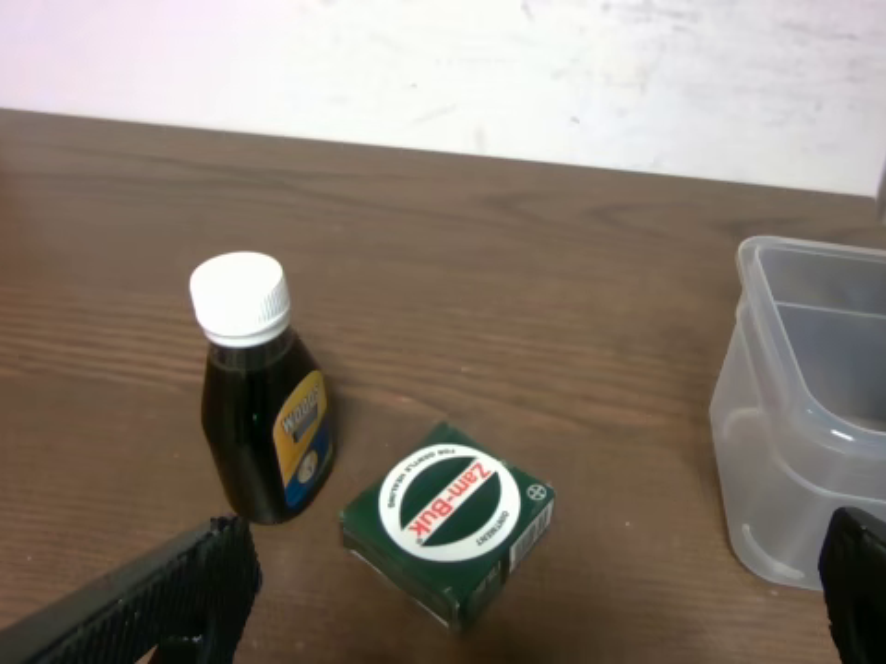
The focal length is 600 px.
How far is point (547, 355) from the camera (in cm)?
35.7
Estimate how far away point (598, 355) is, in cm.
36.1
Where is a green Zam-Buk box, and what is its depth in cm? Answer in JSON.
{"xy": [443, 524], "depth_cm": 23.0}
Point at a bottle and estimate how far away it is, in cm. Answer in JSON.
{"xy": [264, 399], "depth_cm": 21.5}
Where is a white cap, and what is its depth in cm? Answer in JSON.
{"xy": [235, 283], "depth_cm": 20.1}
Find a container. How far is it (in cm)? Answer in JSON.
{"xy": [850, 312], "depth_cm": 30.5}
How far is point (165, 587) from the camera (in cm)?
7.3
